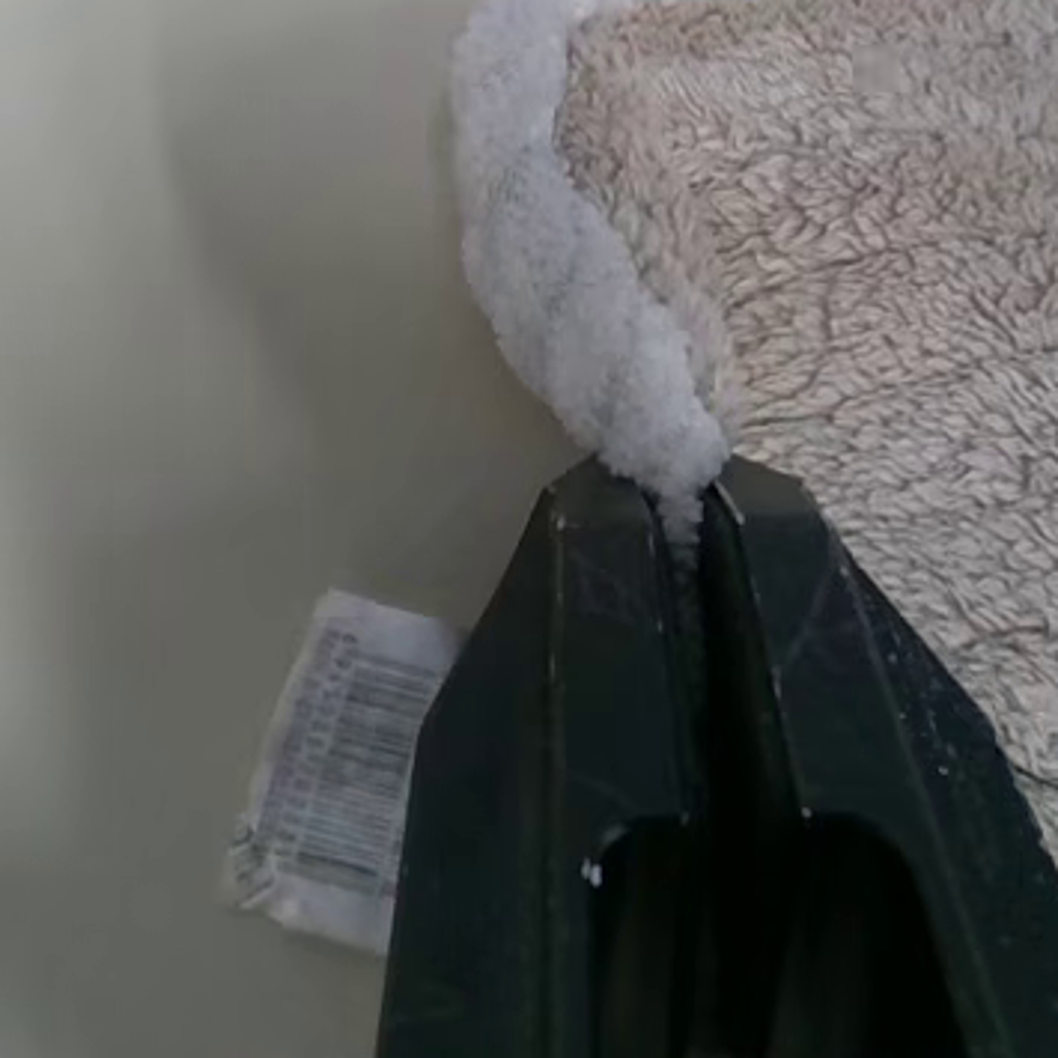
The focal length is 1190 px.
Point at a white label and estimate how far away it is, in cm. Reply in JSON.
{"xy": [317, 835], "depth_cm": 8.9}
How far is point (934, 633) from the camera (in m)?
0.093
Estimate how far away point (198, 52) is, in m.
0.114
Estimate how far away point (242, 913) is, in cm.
8.6
